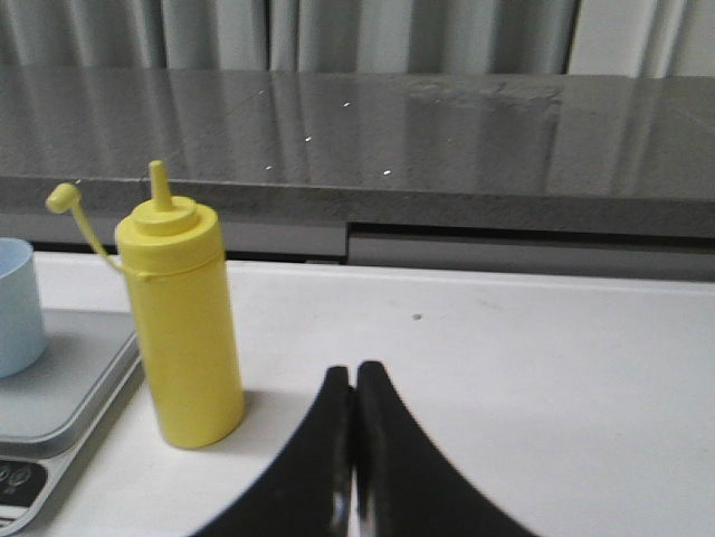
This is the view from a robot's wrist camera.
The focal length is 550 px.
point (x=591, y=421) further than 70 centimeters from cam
No
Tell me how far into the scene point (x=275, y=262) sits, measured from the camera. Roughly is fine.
About 65 centimeters
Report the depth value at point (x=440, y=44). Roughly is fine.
About 113 centimeters
